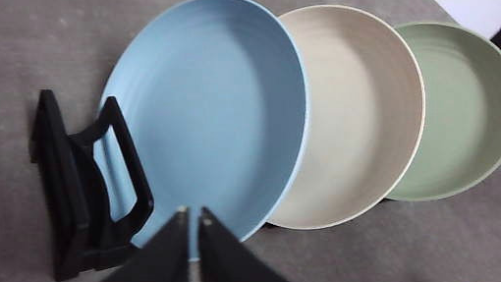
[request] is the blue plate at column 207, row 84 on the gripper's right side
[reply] Yes.
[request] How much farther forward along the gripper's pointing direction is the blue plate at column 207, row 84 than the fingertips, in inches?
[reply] About 9.4 in.
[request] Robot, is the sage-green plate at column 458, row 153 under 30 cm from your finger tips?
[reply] No.
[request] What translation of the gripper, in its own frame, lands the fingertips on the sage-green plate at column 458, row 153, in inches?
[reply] 10.6 in to the right, 4.3 in down, 12.0 in forward.
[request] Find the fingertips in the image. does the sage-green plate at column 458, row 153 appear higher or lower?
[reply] Higher.
